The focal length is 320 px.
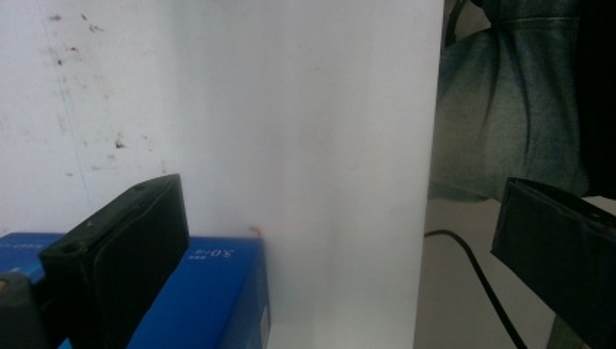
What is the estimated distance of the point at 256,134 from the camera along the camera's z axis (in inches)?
10.07

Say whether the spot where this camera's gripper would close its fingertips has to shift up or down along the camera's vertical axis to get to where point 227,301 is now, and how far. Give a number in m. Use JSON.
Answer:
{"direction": "down", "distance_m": 0.073}

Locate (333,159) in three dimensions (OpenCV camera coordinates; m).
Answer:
(0.020, -0.013, 0.258)

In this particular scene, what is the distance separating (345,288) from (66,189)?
269 mm

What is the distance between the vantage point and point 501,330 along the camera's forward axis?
1111 millimetres

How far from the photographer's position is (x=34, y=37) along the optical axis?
244mm

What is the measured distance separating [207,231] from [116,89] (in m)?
0.139

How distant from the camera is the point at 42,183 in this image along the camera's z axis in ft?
0.922

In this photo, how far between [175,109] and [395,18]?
0.183 m

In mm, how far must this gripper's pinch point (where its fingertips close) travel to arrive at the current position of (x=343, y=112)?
146

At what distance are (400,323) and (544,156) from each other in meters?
0.239

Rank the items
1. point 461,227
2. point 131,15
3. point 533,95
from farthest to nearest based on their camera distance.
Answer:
1. point 461,227
2. point 533,95
3. point 131,15

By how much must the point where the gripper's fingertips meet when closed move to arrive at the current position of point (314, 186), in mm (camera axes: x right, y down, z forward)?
(-4, 3, 152)

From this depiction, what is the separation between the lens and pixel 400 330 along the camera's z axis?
304mm

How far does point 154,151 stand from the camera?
266 mm

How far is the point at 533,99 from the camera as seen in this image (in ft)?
1.090

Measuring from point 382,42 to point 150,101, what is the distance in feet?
0.614

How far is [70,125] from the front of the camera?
0.263 meters

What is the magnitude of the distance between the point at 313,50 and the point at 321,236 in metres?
0.154

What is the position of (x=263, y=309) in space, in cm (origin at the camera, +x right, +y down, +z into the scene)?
(-3.9, 11.8, 27.6)

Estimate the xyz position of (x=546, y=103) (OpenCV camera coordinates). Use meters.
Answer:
(0.250, -0.074, 0.328)

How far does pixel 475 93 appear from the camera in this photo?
35.7 cm

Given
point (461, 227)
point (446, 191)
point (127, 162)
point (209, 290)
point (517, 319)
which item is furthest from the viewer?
point (517, 319)

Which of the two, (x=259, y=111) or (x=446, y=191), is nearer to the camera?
(x=259, y=111)

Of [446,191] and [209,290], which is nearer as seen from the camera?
[209,290]

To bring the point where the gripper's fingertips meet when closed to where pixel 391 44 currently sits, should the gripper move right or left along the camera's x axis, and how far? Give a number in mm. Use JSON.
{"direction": "right", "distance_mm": 51}

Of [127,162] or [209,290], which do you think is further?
[127,162]
